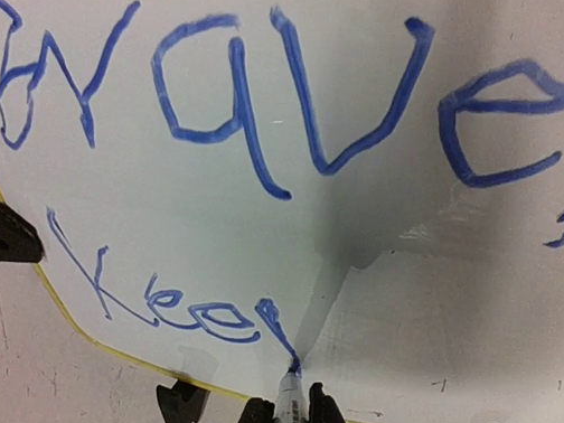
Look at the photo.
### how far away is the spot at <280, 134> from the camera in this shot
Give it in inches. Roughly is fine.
Roughly 3 in from the viewpoint.

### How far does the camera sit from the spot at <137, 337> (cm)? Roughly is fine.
The spot at <137, 337> sits about 17 cm away.

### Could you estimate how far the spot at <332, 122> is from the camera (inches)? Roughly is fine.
I'd estimate 3 in.

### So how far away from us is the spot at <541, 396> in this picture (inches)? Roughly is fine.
Somewhere near 4 in.

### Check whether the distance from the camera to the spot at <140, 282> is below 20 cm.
yes

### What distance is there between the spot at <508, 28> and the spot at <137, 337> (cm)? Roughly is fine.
Roughly 18 cm.

